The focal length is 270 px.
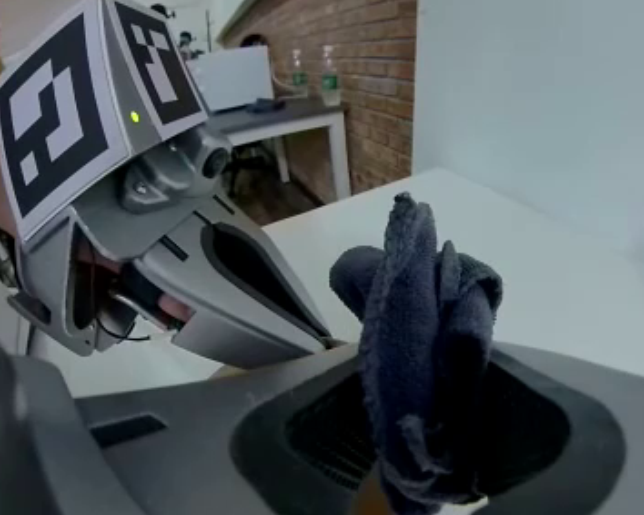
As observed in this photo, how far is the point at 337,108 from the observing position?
1.081 m

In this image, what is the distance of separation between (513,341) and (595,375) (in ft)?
0.483

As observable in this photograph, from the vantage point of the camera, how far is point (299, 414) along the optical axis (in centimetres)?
7.0

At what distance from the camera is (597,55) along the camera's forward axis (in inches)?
5.22

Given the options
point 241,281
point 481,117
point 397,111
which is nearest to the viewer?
point 241,281

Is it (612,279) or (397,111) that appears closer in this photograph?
(612,279)

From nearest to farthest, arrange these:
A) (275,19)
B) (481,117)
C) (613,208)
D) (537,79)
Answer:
(613,208) → (537,79) → (481,117) → (275,19)

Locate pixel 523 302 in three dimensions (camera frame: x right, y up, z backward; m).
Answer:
(0.168, -0.048, -0.198)

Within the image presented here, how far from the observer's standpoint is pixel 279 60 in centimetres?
168.3

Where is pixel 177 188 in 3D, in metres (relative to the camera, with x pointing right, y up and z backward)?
(-0.077, 0.033, -0.146)

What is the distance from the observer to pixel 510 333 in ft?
0.599

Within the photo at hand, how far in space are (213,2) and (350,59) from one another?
11.204 feet

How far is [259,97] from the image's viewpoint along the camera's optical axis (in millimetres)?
1250

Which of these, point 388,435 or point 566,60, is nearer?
point 388,435

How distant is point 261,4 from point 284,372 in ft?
8.378

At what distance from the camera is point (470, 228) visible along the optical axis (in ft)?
0.948

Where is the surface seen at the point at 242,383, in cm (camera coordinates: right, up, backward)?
(-2.4, -3.6, -8.4)

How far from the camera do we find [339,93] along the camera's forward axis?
1060mm

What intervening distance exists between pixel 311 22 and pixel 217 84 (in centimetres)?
54.4

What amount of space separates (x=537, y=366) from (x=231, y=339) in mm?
121

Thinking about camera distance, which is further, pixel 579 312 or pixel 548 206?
pixel 548 206

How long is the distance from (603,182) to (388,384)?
325mm

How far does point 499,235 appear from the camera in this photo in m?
0.267
